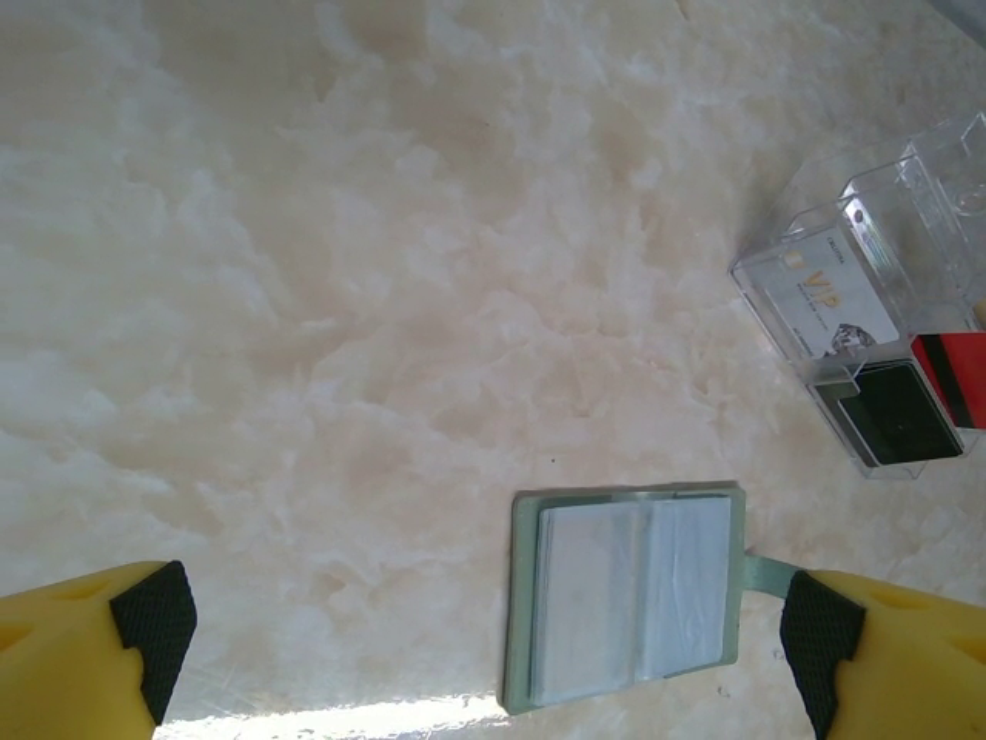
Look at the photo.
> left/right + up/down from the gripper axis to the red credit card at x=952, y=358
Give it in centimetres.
27.9 cm right and 7.6 cm down.
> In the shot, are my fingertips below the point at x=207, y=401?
Yes.
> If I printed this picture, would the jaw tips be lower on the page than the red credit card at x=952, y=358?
Yes.
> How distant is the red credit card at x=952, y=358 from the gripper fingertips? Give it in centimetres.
38.8 cm.
